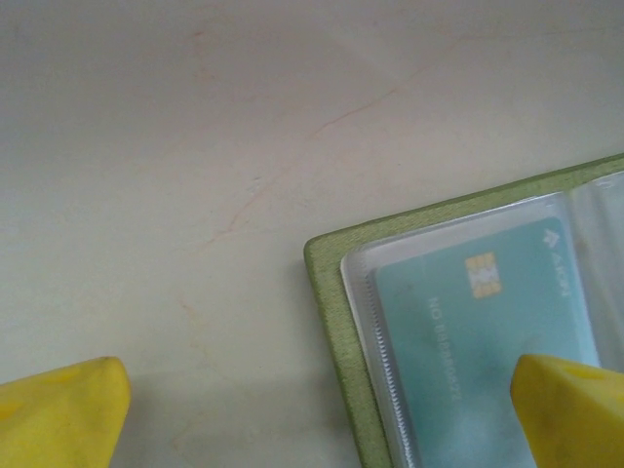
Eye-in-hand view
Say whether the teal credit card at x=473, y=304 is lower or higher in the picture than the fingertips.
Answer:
Higher.
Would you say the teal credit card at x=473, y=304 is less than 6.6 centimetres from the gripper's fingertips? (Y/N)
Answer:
Y.
